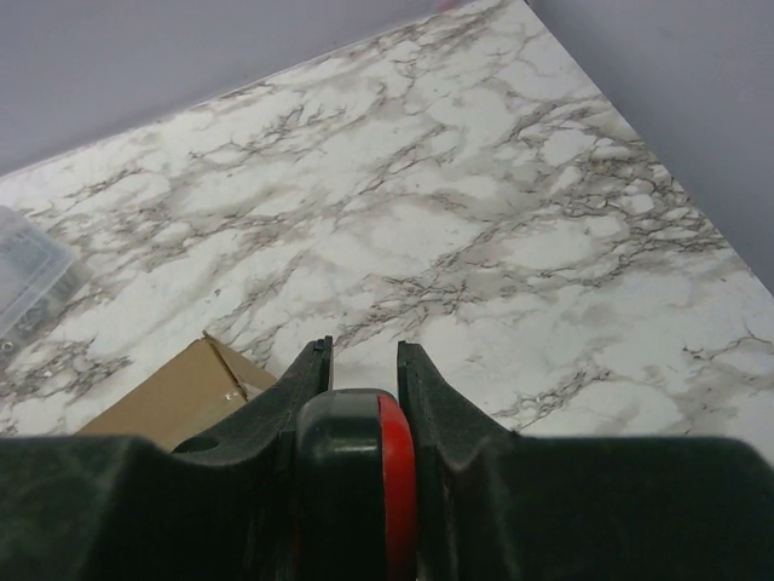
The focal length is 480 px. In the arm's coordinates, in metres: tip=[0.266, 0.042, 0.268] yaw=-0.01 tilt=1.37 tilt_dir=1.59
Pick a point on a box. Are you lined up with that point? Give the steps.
Box: at (208, 381)
Where the gripper would land if lowered vertically: (443, 471)
Gap right in the picture ≈ -0.099 m
Gap up in the picture ≈ 0.021 m
Picture right, in the arm's axes = (cos(yaw), sin(yaw)) = (cos(-0.01), sin(-0.01)) = (1.000, -0.010)
Picture up, in the arm's axes = (-sin(yaw), cos(yaw)) = (0.010, 1.000)
Move = gap right * picture right + gap up * picture up = -0.099 * (1.000, -0.010) + 0.021 * (0.010, 1.000) = (-0.099, 0.022) m
Goal = tip + move = (0.266, 0.042) + (-0.099, 0.022) = (0.167, 0.064) m
Distance to move = sqrt((-0.099)^2 + 0.022^2) = 0.101 m
Lined up (within 0.02 m)? 0.101 >= 0.02, so no
